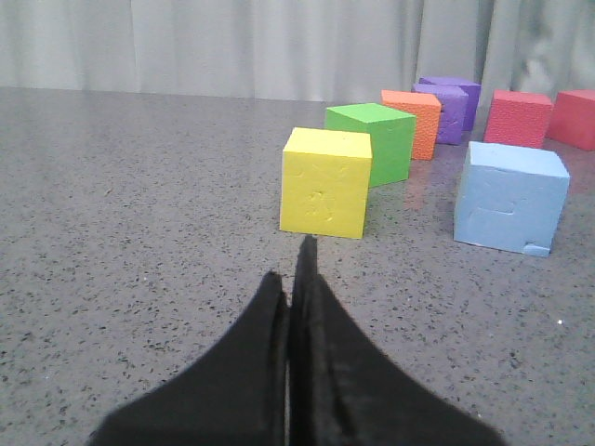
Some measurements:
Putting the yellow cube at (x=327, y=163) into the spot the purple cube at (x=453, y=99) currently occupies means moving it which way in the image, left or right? right
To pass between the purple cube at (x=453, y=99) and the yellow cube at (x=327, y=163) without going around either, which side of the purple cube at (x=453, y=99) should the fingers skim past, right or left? left
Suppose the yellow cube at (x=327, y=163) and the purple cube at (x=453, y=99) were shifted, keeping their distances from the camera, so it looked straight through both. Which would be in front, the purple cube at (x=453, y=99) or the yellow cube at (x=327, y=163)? the yellow cube
